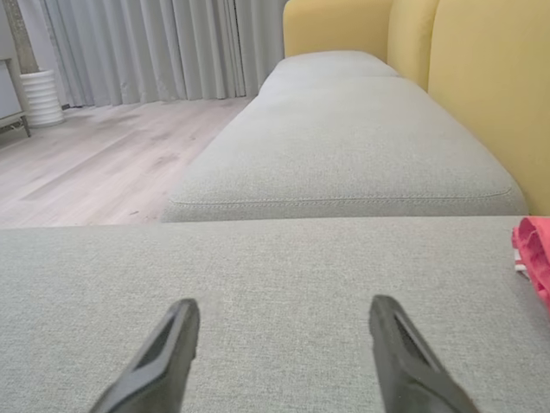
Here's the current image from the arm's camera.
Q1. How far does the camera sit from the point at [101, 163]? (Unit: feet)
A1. 7.1 ft.

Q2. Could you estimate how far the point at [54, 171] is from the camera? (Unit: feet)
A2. 6.9 ft.

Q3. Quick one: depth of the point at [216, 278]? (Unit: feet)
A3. 1.1 ft.

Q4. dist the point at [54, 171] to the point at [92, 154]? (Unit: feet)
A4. 0.9 ft.

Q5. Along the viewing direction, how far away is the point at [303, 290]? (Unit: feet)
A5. 1.0 ft.

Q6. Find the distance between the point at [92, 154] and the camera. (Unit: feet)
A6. 7.7 ft.

